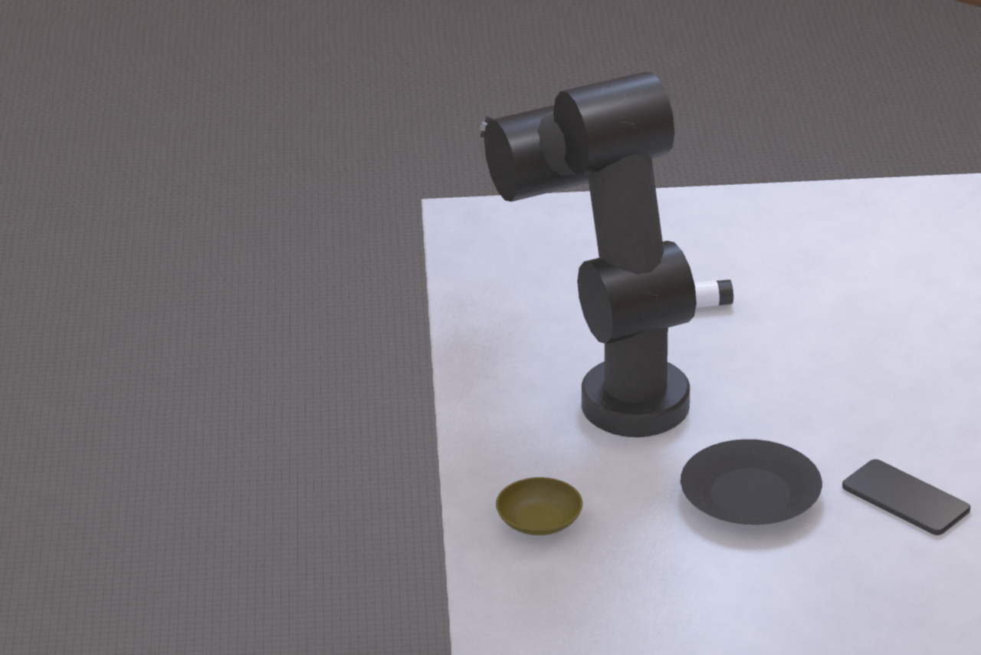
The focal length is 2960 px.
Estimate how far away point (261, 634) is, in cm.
438.4
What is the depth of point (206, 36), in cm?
591.4
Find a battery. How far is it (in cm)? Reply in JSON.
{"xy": [714, 293], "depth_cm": 388.0}
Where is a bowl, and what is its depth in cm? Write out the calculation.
Pixel: (539, 505)
Edge pixels: (496, 506), (582, 506)
Span in pixels = 582 - 496 = 86 px
Physical span ≈ 10.2 cm
Depth = focal length * physical span / span in pixels = 2960 * 10.2 / 86 = 351.1 cm
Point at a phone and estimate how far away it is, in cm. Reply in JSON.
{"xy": [906, 497], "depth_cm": 353.9}
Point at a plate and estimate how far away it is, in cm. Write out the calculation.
Pixel: (751, 482)
Edge pixels: (680, 481), (821, 481)
Span in pixels = 821 - 680 = 141 px
Physical span ≈ 16.9 cm
Depth = focal length * physical span / span in pixels = 2960 * 16.9 / 141 = 354.8 cm
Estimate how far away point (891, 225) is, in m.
4.05
